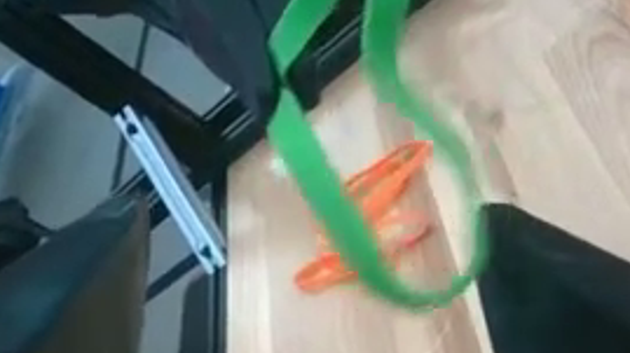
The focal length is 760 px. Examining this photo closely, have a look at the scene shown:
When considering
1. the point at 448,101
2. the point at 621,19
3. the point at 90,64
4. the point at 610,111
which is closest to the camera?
the point at 610,111

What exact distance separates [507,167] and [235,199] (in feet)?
0.869

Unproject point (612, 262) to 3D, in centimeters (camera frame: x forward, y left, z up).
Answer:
(9.0, -3.3, -0.9)

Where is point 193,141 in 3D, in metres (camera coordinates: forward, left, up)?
(0.647, 0.106, 0.031)

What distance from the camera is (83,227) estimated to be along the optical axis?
91 mm

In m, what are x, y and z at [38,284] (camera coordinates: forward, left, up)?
(0.074, 0.027, -0.011)

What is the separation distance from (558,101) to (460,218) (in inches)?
3.34

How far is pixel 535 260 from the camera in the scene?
3.57 inches

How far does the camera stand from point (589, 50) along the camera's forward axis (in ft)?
1.425

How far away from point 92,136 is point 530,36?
123.35 inches

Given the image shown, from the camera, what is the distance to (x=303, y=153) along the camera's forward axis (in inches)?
4.87

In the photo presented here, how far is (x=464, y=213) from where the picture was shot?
0.438 metres

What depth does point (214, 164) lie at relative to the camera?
0.662 metres

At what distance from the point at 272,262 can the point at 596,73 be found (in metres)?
0.251

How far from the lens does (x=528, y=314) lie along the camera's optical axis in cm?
9.4

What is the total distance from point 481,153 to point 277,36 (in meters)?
0.339

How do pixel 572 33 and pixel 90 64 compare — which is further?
pixel 90 64

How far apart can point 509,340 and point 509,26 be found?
42.5cm

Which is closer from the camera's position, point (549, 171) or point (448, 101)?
point (549, 171)

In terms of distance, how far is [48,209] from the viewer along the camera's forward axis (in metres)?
3.322

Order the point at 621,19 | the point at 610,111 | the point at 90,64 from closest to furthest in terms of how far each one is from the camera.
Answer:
the point at 610,111, the point at 621,19, the point at 90,64

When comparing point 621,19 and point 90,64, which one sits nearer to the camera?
point 621,19

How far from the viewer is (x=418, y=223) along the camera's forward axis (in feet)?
1.515
